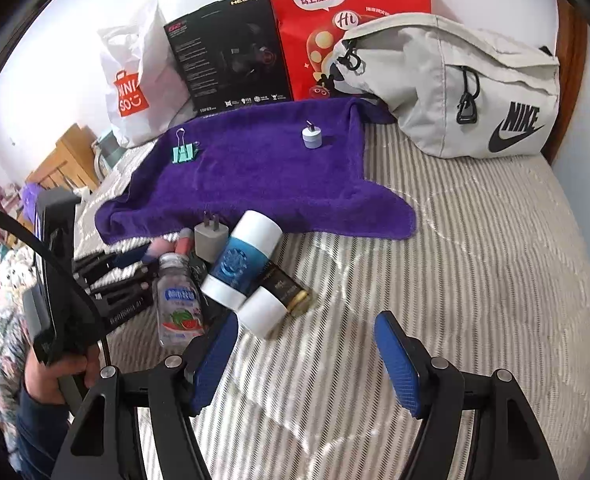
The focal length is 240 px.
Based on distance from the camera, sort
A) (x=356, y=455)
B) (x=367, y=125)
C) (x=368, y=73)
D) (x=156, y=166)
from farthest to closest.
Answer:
1. (x=156, y=166)
2. (x=367, y=125)
3. (x=368, y=73)
4. (x=356, y=455)

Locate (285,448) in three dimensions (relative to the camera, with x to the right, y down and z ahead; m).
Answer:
(-0.009, 0.149, 0.126)

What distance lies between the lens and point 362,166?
0.21 meters

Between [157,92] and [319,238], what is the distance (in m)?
0.43

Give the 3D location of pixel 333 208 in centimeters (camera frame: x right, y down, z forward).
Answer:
(3.1, -2.5, 19.1)

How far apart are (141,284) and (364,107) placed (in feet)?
1.10

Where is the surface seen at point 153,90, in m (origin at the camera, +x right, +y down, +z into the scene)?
(-0.276, -0.292, 0.340)

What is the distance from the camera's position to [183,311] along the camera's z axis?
0.17 meters

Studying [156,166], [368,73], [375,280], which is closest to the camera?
[375,280]

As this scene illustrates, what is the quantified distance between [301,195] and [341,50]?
208mm

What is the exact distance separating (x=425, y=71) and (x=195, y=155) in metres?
0.34

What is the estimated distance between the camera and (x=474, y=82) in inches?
6.24

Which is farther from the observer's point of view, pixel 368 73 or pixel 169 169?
pixel 169 169

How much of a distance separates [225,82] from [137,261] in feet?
1.15

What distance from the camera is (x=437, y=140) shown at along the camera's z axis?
0.759 feet

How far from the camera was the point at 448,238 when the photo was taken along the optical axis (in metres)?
0.19

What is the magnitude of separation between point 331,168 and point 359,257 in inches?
4.58

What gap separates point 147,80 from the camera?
12.44 inches

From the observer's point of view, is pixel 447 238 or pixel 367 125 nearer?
pixel 447 238

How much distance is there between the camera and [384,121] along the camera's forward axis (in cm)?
30.3

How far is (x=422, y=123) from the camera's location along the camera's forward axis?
8.96 inches

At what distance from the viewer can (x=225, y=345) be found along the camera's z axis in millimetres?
91

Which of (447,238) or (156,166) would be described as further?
(156,166)
